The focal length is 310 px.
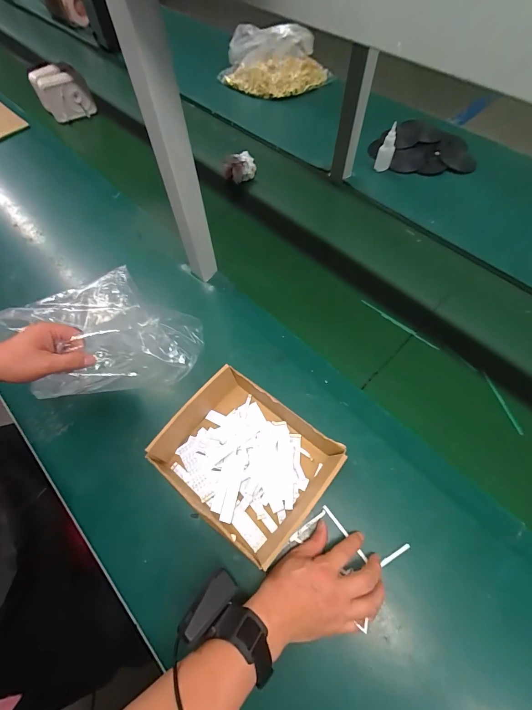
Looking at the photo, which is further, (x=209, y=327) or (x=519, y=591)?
(x=209, y=327)

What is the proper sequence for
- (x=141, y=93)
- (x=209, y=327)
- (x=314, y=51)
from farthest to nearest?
(x=314, y=51)
(x=209, y=327)
(x=141, y=93)

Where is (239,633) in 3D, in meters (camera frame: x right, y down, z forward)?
(-0.028, 0.289, 0.323)

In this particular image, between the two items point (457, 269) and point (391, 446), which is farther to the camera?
point (457, 269)

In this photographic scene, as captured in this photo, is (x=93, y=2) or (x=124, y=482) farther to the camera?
(x=93, y=2)

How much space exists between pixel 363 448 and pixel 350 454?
22 millimetres

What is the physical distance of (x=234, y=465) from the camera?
1.485 feet

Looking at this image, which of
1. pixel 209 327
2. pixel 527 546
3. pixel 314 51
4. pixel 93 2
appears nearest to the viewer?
pixel 527 546

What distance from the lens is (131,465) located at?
47.3 centimetres

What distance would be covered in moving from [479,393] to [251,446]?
39.1cm

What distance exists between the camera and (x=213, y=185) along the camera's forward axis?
0.792 m

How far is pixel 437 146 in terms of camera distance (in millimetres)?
802

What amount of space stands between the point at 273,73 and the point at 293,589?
51.09 inches

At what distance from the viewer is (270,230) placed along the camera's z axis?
72.9 cm

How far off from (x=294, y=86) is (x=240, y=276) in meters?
0.708

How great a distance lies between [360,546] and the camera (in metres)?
0.413

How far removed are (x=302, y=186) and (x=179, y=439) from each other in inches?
28.86

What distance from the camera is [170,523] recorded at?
44.0cm

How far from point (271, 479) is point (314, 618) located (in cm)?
15.9

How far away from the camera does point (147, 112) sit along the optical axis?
37.5 cm

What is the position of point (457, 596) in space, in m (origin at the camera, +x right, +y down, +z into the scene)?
(0.240, 0.303, 0.390)

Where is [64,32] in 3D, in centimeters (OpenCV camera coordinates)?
(-82.4, -131.9, 127.0)

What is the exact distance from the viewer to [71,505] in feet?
1.489
